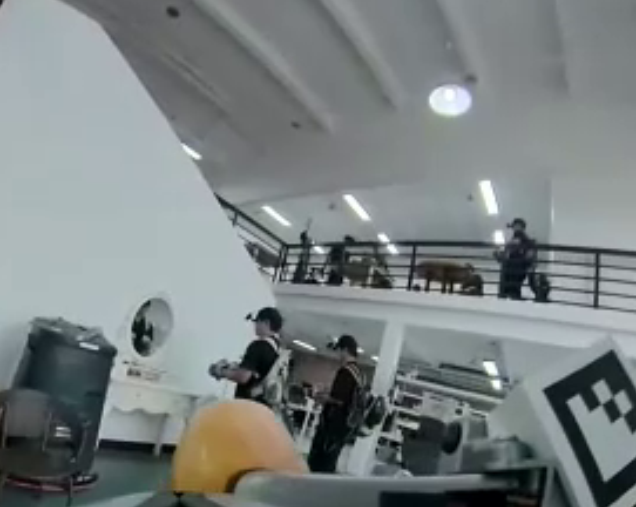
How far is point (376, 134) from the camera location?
691.1cm

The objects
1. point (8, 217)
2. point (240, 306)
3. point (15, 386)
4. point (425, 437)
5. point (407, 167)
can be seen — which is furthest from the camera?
point (407, 167)

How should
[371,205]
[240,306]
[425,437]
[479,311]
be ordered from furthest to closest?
1. [371,205]
2. [479,311]
3. [240,306]
4. [425,437]

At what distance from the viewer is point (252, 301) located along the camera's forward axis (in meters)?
4.055

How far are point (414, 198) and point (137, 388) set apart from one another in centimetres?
715.4

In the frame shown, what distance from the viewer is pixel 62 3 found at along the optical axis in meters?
2.285

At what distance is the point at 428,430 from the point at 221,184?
25.019ft

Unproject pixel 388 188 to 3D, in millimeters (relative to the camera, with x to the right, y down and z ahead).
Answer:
(1497, -1354, 8052)

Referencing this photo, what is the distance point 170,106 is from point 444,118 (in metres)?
5.204

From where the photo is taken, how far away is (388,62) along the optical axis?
5.986 m

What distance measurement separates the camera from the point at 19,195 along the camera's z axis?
190.6cm

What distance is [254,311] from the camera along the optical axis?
4074 millimetres

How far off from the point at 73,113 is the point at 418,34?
5.044 meters

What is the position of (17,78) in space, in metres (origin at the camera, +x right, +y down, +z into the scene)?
(-2.030, -1.461, 1.931)

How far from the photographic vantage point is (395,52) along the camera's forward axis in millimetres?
5802

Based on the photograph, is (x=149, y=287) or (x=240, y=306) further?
(x=240, y=306)

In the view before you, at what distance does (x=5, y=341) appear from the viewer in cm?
170.1

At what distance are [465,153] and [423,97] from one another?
1.284 metres

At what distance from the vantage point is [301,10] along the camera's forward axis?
16.920 ft

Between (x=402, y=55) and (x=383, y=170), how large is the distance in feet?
6.296

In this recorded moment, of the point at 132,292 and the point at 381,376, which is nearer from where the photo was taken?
the point at 132,292

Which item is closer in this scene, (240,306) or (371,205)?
(240,306)

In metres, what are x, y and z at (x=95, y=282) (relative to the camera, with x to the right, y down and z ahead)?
(-1.692, 0.181, 2.371)
